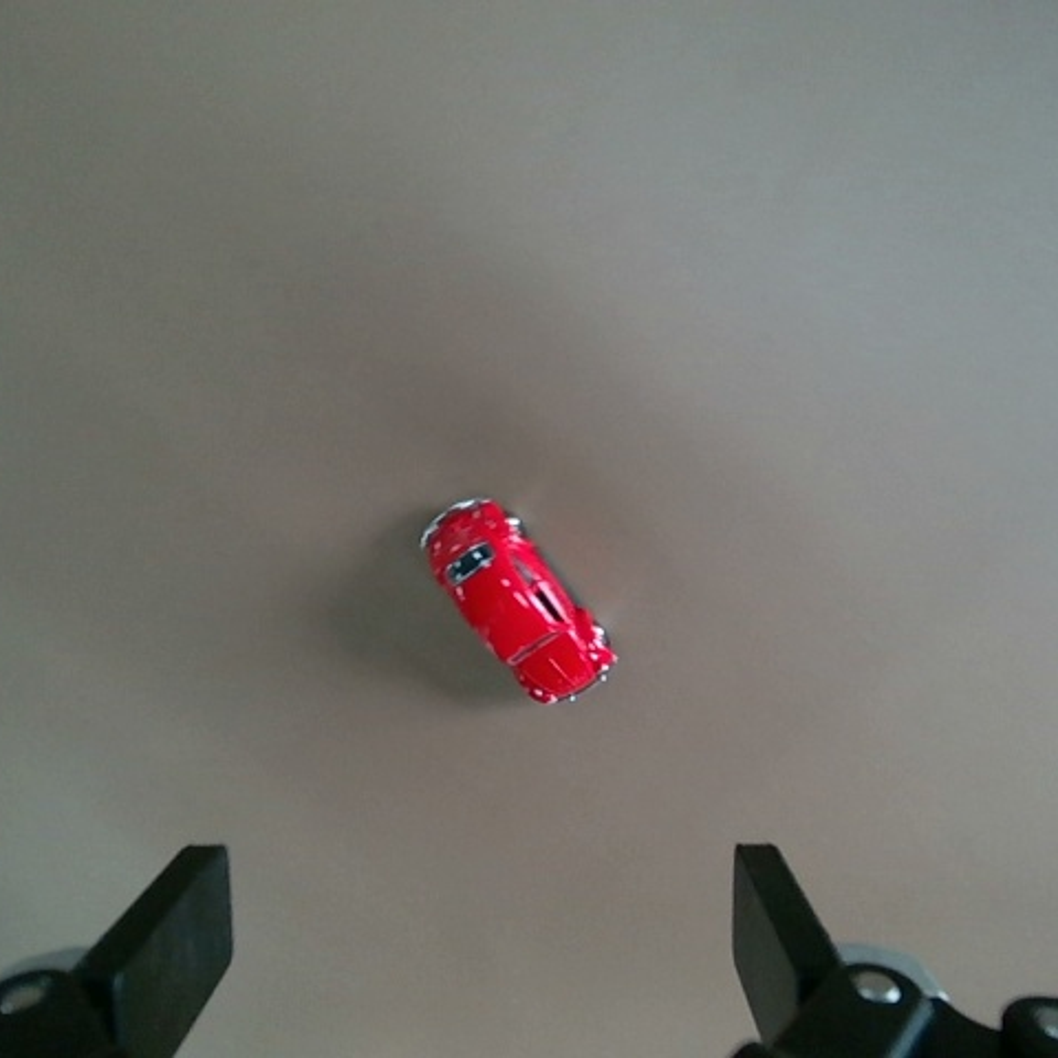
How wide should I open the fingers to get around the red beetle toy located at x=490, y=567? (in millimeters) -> 43mm.
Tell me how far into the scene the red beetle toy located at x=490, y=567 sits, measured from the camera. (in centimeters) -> 37.9cm.
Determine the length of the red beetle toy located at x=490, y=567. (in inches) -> 4.1in.
